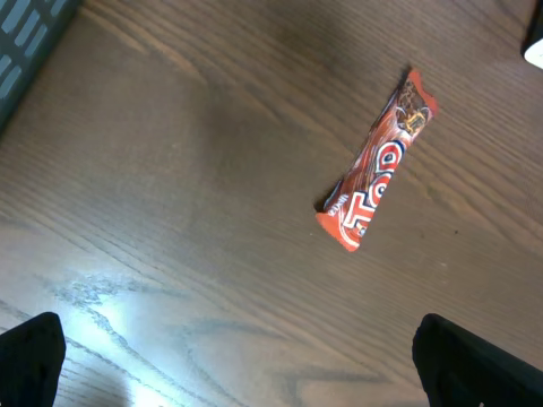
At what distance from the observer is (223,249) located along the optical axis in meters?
0.335

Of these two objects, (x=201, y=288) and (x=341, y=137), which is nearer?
(x=201, y=288)

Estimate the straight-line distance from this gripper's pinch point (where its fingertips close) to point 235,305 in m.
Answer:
0.251

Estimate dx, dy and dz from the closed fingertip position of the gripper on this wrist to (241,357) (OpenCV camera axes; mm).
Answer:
(-19, 109, 243)

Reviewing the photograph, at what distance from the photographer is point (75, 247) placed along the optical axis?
0.304 meters

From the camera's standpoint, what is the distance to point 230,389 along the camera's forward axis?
0.335 m

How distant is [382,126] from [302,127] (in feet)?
0.252

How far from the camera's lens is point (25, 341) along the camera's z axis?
7.4 centimetres

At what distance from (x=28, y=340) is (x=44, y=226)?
26.4 centimetres

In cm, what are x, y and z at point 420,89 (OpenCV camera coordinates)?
(14.6, -11.3, 37.8)

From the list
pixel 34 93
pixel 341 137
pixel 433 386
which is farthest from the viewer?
pixel 341 137

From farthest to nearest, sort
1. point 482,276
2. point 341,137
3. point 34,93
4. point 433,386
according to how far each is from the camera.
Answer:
point 482,276, point 341,137, point 34,93, point 433,386

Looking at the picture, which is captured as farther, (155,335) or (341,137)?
(341,137)

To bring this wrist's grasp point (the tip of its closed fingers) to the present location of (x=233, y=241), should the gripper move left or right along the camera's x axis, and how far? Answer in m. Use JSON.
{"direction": "left", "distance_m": 0.026}

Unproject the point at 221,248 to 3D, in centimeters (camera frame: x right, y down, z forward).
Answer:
(-4.7, 4.1, 33.4)

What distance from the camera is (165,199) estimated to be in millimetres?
323

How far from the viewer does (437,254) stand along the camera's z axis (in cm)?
38.6

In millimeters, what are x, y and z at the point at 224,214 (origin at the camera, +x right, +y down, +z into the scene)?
(-44, 10, 335)

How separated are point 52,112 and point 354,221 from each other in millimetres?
283

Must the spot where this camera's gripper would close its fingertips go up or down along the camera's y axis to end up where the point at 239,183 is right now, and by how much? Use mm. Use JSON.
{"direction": "up", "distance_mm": 52}

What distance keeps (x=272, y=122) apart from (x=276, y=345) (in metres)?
0.209

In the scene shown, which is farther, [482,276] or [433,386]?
[482,276]

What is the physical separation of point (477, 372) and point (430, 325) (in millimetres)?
18

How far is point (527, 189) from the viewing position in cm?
41.2

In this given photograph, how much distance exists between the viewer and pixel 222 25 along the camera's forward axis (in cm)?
33.6

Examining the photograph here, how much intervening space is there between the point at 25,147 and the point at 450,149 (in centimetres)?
40.3

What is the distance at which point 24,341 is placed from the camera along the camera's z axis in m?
0.074
